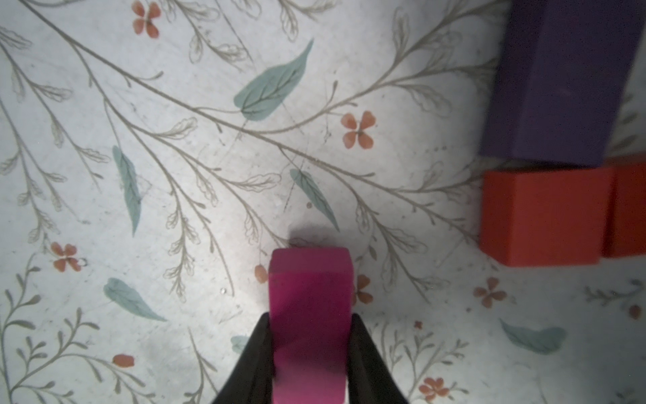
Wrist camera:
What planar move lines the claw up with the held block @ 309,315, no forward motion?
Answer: left by 0.2 centimeters, up by 1.9 centimeters
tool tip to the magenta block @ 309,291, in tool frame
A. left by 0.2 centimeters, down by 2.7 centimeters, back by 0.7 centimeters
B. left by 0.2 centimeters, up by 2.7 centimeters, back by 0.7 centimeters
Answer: B
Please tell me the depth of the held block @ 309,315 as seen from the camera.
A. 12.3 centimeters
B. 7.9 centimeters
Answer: B
